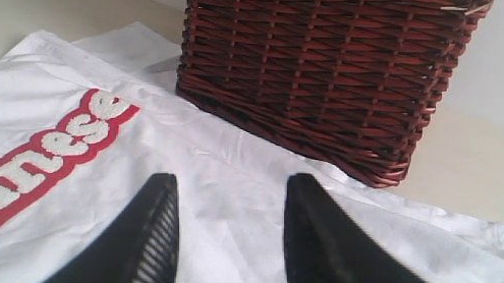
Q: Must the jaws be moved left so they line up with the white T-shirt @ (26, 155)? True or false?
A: true
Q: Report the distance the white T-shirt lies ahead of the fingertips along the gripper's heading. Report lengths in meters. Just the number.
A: 0.285
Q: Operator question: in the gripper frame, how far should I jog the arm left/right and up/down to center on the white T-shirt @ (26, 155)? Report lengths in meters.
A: left 0.172, down 0.151
